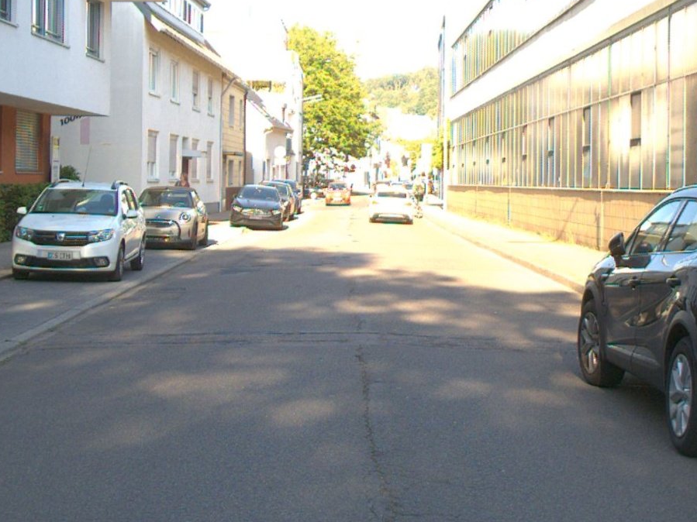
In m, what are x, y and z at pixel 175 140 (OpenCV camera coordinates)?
(-6.41, -4.27, 46.37)

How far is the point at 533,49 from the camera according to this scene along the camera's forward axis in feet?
125

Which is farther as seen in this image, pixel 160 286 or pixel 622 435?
pixel 160 286

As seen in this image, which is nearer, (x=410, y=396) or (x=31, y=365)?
(x=410, y=396)

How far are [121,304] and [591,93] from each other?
52.6ft

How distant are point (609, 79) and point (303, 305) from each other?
1377 cm

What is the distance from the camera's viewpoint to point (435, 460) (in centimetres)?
707

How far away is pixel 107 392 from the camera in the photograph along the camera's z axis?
31.2 ft

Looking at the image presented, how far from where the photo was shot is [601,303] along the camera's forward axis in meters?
10.2

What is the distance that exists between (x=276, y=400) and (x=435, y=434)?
1.73 m

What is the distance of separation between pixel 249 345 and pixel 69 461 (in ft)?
16.0

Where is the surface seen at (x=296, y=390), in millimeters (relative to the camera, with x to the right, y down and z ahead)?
(-383, 919, 9396)

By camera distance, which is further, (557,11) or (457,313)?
(557,11)

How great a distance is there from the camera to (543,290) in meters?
19.5

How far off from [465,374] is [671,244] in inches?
95.2

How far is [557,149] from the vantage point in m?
34.4

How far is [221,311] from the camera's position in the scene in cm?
1549

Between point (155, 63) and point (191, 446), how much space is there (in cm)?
3652

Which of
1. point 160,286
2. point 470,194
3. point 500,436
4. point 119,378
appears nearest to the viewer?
point 500,436

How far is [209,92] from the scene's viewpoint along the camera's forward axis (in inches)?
2111

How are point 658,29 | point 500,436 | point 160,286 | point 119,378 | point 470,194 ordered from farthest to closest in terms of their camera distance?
1. point 470,194
2. point 658,29
3. point 160,286
4. point 119,378
5. point 500,436

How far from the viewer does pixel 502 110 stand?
149ft

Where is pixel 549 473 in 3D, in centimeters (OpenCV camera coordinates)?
(110, 110, 692)
